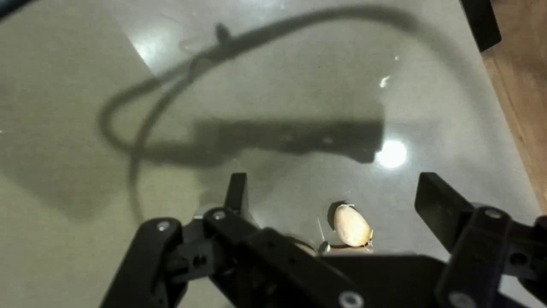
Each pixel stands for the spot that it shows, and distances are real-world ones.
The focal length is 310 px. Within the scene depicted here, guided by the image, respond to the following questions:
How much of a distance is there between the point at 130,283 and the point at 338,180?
14.5cm

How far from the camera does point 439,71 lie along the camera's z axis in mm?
184

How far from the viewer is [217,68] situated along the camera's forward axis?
18.1cm

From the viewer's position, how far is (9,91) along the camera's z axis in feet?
0.60

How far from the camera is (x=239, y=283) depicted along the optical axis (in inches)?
3.90

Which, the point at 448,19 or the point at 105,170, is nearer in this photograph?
the point at 448,19

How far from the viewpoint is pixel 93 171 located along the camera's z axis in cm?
19.8

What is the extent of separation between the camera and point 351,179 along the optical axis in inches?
7.99

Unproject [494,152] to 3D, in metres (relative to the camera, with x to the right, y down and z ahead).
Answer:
(0.139, -0.002, 0.199)

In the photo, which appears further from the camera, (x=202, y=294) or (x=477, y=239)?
(x=202, y=294)

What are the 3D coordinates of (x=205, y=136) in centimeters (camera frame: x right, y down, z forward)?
(-4.3, -1.1, 19.3)

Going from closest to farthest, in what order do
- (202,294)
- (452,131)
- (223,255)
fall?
(223,255), (452,131), (202,294)

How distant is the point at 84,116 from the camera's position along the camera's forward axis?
7.41 inches

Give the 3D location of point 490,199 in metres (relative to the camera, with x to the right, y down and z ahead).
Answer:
(0.143, 0.030, 0.209)

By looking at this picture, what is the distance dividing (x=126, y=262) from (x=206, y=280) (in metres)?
0.15

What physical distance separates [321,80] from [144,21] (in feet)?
0.34

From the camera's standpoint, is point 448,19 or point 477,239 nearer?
point 477,239

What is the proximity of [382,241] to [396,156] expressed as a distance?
6.1 centimetres

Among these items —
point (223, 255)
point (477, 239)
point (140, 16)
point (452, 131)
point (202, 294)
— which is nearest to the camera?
point (477, 239)

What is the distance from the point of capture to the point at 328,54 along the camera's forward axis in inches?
7.11

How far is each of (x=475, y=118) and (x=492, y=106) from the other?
11 mm

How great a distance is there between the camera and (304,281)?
0.07 meters

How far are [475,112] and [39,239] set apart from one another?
0.964 ft
